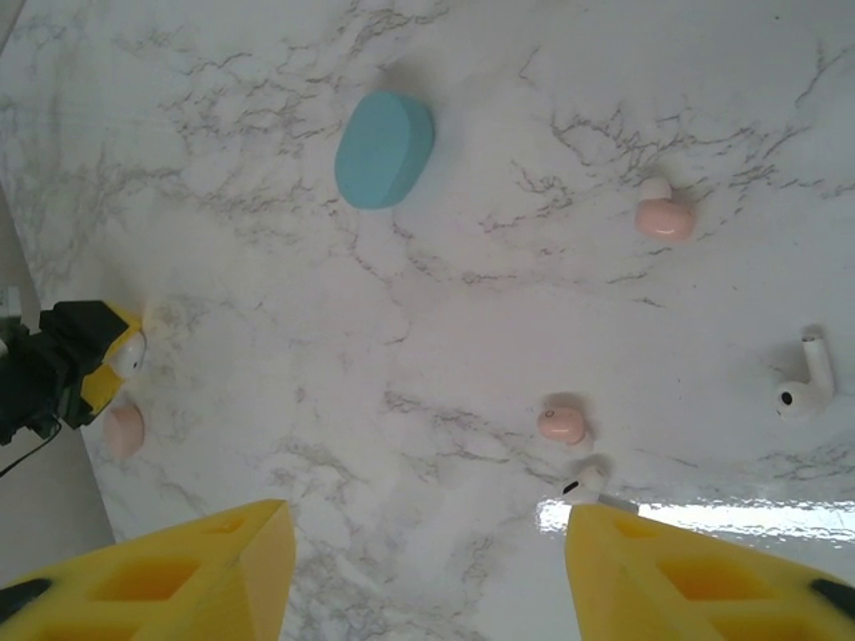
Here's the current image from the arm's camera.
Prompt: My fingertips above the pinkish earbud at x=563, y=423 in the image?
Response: No.

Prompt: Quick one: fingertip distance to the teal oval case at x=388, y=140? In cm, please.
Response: About 19.9 cm.

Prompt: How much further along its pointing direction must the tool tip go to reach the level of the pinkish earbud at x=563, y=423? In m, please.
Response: About 0.126 m.

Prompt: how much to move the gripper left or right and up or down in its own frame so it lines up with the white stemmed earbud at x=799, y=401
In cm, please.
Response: 12.6 cm right / 3.0 cm down.

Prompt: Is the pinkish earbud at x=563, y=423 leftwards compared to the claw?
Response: No.

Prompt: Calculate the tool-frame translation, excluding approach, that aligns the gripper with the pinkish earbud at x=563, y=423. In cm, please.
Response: 6.0 cm right / 7.5 cm down.

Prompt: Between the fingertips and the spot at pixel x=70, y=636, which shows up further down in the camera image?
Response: The spot at pixel x=70, y=636.

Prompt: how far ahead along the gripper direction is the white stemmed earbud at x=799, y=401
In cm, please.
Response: About 7.9 cm.

